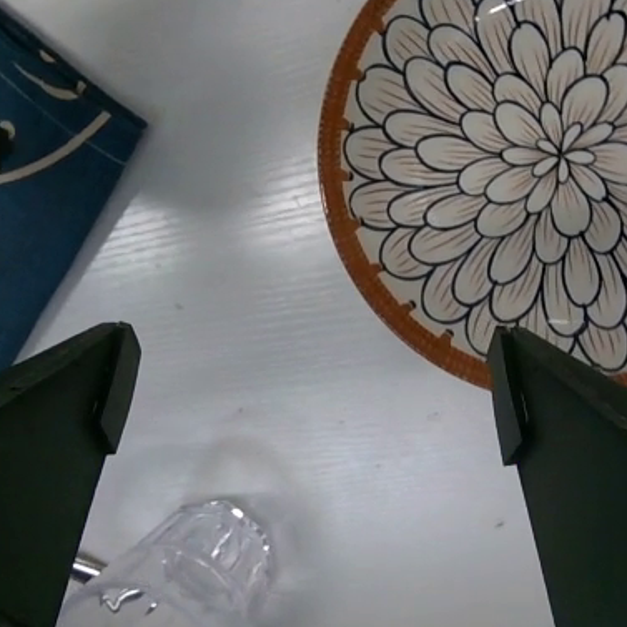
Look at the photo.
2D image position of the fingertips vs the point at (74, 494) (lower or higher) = higher
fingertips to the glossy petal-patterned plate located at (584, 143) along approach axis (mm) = 137
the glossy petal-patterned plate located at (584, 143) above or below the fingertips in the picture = above
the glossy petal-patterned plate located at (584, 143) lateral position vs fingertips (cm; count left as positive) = -11.2
